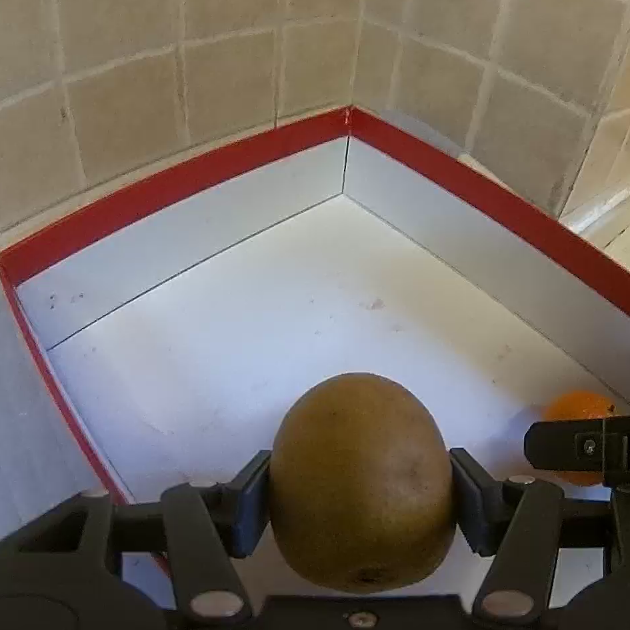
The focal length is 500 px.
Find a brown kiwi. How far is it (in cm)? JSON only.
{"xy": [361, 468], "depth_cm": 11.3}
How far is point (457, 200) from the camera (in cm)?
26.8
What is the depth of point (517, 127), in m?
0.284
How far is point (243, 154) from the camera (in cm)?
25.2
